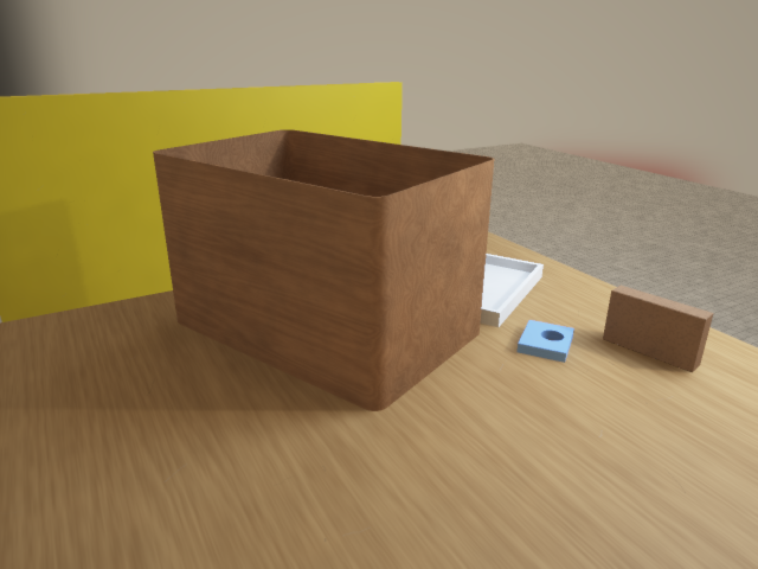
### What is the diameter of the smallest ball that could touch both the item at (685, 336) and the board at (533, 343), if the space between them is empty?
0.033 meters

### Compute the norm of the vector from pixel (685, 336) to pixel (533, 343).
0.152 meters

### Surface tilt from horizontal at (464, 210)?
90 deg

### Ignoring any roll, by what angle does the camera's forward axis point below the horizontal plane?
23 deg

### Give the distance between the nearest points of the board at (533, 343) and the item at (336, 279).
0.049 meters

